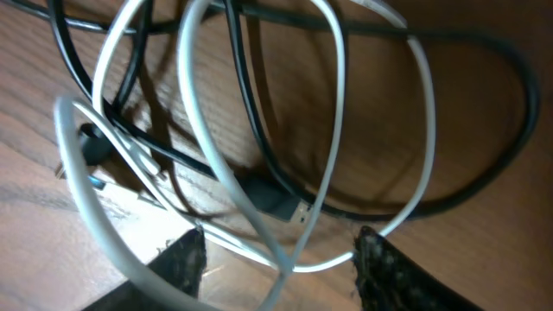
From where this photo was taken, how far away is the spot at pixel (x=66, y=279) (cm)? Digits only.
14.3
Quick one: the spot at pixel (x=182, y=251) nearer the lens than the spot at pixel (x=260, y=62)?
Yep.
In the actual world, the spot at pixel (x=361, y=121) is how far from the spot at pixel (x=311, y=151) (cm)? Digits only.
2.6
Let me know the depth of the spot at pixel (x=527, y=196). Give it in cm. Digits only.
13.9
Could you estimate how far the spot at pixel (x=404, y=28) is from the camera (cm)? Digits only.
11.7
